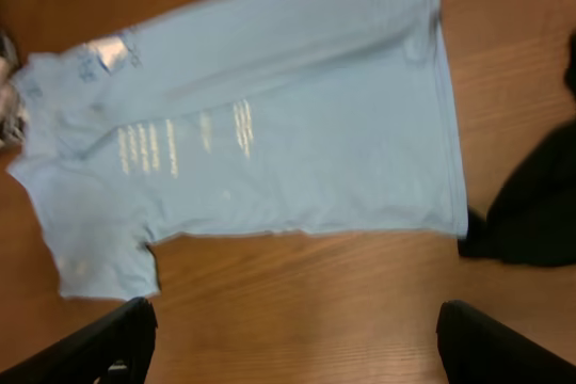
Which way is the light blue T-shirt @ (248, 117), left or right of the gripper jaws? Answer in JSON.

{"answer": "left"}

How far must the jaws travel forward to reach the level of the light blue T-shirt (m)? Roughly is fine. Answer in JSON.

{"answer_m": 0.39}

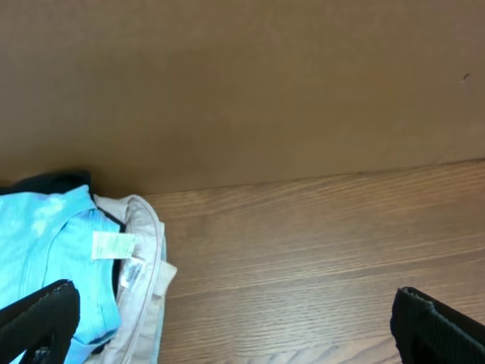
Which way is the light blue T-shirt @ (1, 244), left or right of the gripper jaws? Answer in JSON.

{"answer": "left"}

How far must the jaws travel forward to reach the level of the light blue T-shirt (m)? Roughly is fine. Answer in JSON.

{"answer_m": 0.19}

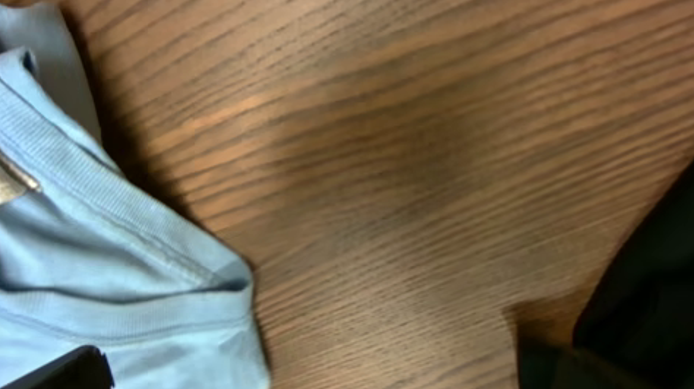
Which way is the light blue T-shirt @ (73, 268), left or right of the gripper jaws? Answer in JSON.

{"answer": "left"}

How far must the jaws travel forward to reach the level of the light blue T-shirt (m)? Roughly is fine. Answer in JSON.

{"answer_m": 0.10}

